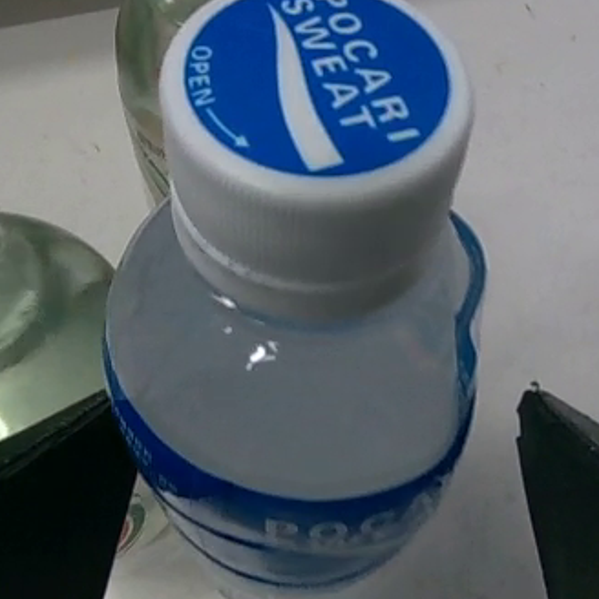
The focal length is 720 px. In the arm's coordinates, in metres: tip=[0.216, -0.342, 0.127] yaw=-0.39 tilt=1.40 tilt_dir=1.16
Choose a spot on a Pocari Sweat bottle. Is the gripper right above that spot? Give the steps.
Pocari Sweat bottle: pixel (307, 333)
Spot straight below the gripper: (328, 401)
Gap right in the picture: about -0.009 m
Gap up in the picture: about -0.019 m (measured parallel to the ground, though from here the point appears above the landing spot)
Picture right, in the arm's axes = (cos(yaw), sin(yaw)) = (cos(-0.39), sin(-0.39)) = (0.925, -0.380)
Picture up, in the arm's axes = (-sin(yaw), cos(yaw)) = (0.380, 0.925)
Move = gap right * picture right + gap up * picture up = -0.009 * (0.925, -0.380) + (-0.019) * (0.380, 0.925) = (-0.016, -0.014) m
New position = tip + move = (0.216, -0.342) + (-0.016, -0.014) = (0.200, -0.356) m
Distance to move = sqrt((-0.016)^2 + (-0.014)^2) = 0.021 m
Lined up (within 0.02 m)? 0.021 >= 0.02, so no
